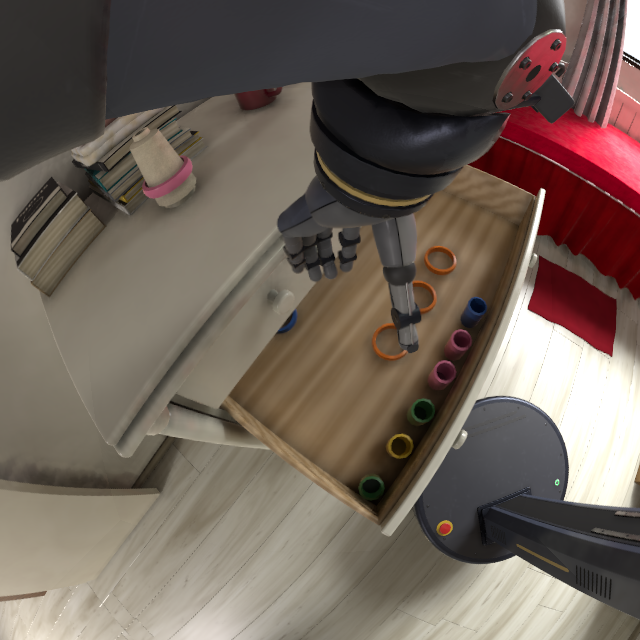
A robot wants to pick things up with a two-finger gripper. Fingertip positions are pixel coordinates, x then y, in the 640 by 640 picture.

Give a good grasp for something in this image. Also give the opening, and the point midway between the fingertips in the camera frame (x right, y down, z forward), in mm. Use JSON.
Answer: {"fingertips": [[420, 256], [458, 268]], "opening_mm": 90, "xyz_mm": [266, -128, 613]}

